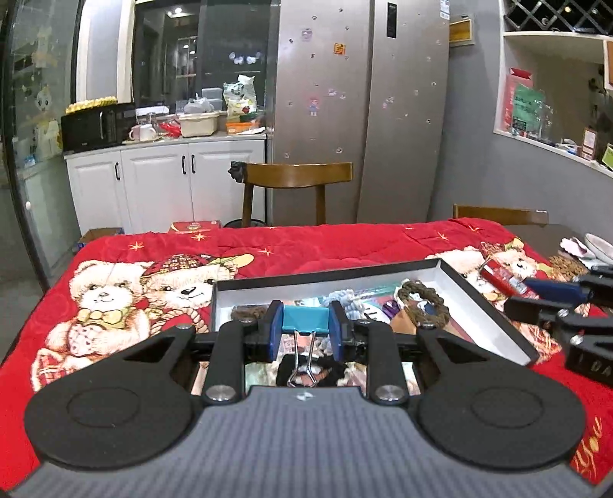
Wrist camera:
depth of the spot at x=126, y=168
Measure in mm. 1447
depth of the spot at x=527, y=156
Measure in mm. 924
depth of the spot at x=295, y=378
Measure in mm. 233
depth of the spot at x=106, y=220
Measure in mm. 1559
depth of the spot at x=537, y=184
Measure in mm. 890
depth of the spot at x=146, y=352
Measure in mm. 76
